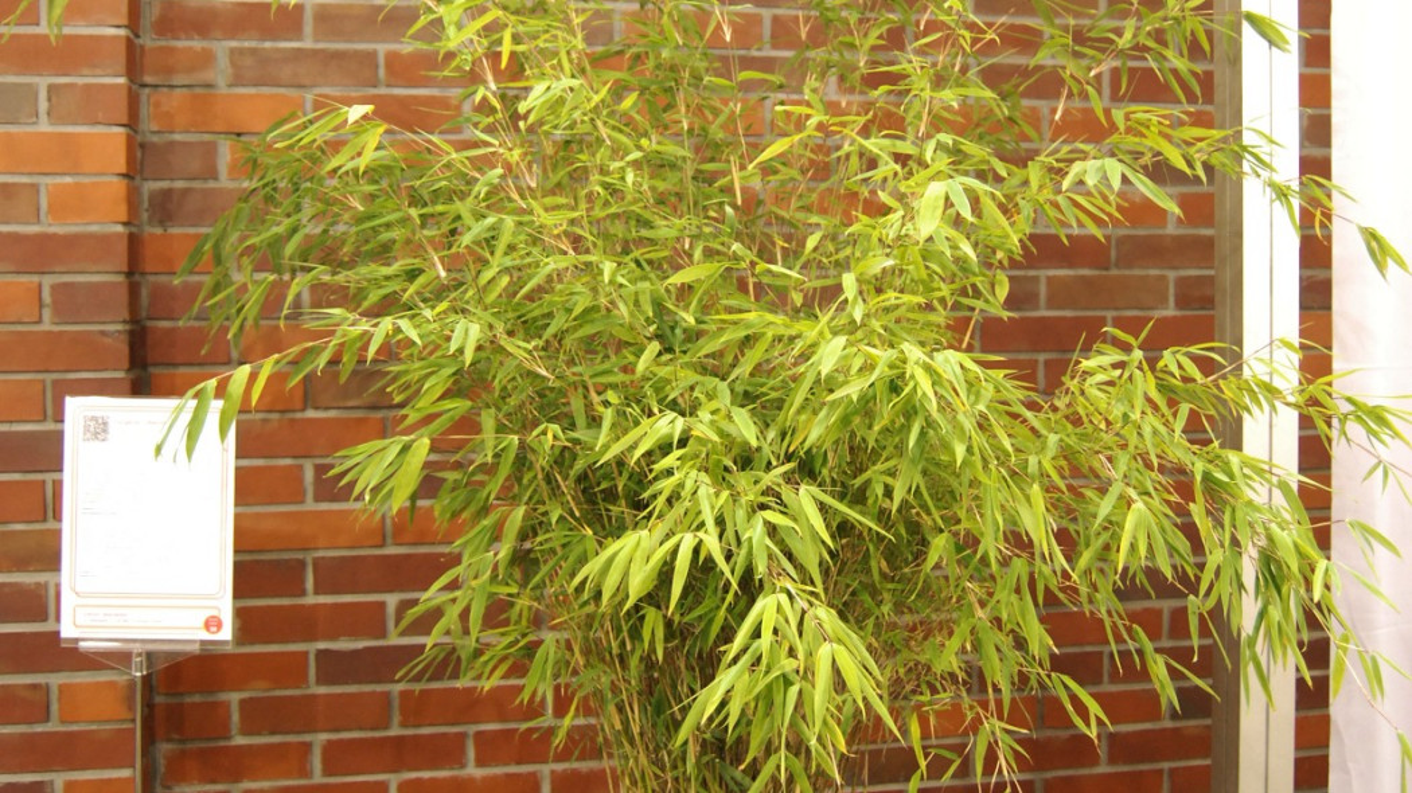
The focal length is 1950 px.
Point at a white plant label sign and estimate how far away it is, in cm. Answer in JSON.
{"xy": [144, 524], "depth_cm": 235.4}
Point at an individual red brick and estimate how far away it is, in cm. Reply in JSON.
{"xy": [266, 397], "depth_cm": 272.7}
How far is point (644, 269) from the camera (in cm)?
225.1
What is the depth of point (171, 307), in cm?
271.3
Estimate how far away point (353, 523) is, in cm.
275.3
